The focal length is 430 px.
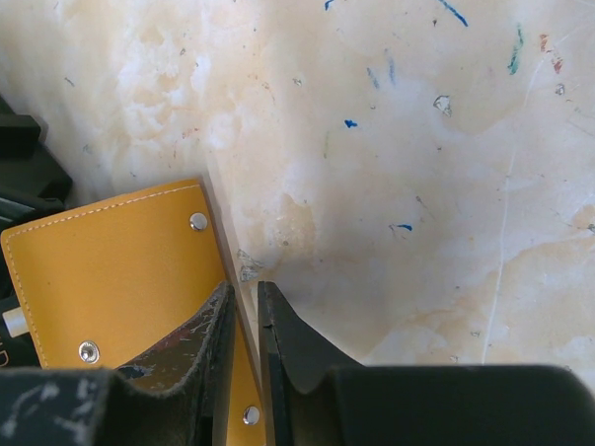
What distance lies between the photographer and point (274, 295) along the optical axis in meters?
0.127

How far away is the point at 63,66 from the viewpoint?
0.597 ft

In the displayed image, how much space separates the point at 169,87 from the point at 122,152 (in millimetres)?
37

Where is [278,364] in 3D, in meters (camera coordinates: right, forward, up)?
(-0.004, 0.080, -0.027)

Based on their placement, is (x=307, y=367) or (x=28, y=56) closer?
(x=307, y=367)

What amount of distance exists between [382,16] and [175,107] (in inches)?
3.14

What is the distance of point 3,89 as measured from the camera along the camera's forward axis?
205 millimetres

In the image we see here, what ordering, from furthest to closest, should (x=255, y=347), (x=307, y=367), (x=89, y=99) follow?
(x=89, y=99) → (x=255, y=347) → (x=307, y=367)

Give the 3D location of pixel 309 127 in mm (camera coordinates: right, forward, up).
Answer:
(3, 135, 30)

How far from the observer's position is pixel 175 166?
0.162 metres

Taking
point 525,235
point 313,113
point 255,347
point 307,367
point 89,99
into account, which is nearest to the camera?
point 307,367

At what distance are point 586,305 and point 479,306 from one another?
0.079 ft

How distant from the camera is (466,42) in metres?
0.113

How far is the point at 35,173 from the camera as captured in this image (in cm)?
17.5

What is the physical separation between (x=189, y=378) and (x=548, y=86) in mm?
104

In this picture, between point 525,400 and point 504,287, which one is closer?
point 525,400

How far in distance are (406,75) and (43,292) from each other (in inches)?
5.61

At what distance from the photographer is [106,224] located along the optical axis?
146 mm

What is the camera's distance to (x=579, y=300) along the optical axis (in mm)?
111

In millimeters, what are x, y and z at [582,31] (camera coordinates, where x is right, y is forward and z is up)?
(64, 102, 43)

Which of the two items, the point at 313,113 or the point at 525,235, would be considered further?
the point at 313,113

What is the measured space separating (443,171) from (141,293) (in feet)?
0.351

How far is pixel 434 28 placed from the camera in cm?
11.5
